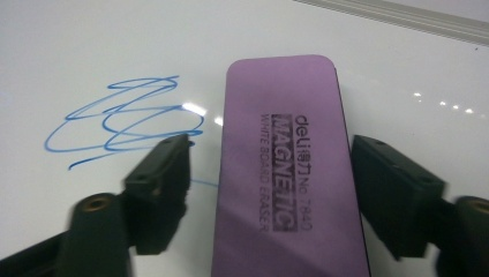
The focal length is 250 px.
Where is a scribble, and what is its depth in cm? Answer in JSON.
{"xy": [122, 112], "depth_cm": 15.2}
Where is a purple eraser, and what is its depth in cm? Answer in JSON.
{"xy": [290, 233], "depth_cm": 7.4}
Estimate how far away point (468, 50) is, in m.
0.143
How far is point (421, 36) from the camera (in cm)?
15.1
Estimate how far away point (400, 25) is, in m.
0.157
